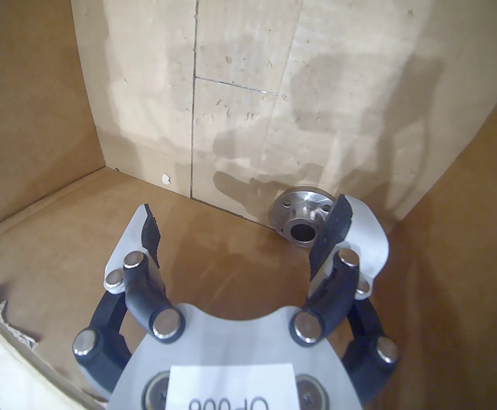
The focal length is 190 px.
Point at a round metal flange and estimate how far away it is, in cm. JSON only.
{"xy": [301, 221], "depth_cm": 15.4}
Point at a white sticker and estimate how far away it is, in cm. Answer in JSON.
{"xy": [233, 384], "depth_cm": 4.7}
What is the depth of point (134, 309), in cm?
6.5
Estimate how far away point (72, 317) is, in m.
0.10
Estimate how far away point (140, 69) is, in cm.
14.6
